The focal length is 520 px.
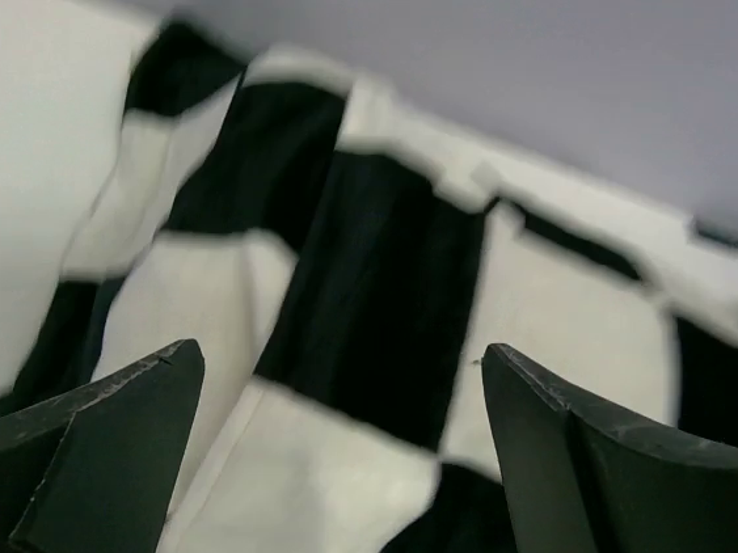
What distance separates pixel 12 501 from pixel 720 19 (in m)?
0.59

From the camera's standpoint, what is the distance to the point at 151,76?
47.8 cm

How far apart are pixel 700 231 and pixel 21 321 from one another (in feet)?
2.79

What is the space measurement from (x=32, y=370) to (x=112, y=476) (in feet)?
1.02

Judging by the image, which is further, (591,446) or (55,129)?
(55,129)

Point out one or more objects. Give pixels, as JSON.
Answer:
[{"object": "pillowcase", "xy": [369, 291]}]

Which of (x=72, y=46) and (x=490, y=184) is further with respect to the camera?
(x=490, y=184)

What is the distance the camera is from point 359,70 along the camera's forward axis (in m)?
0.52

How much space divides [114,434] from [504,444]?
8.9cm

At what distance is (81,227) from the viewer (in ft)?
1.32

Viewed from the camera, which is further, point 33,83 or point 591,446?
point 33,83

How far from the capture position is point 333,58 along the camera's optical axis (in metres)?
0.51

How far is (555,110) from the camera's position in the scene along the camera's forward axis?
0.56 meters

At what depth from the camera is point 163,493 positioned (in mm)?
122

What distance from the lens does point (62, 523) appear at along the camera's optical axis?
0.266 feet

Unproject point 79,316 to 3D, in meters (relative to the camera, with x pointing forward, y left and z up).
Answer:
(0.373, 0.214, -0.030)

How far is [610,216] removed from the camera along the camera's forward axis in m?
0.71

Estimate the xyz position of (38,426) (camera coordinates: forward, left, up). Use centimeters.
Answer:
(8.4, 5.6, -2.5)
